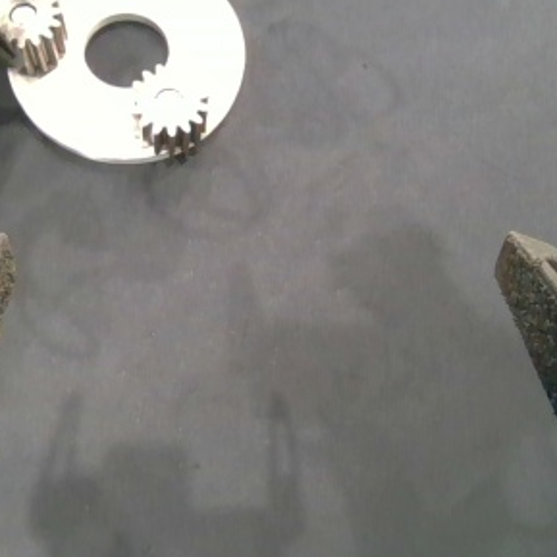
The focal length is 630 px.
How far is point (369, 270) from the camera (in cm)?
34.5
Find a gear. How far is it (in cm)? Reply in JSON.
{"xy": [24, 12], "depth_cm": 33.7}
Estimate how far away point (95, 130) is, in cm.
35.0
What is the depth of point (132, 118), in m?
0.352
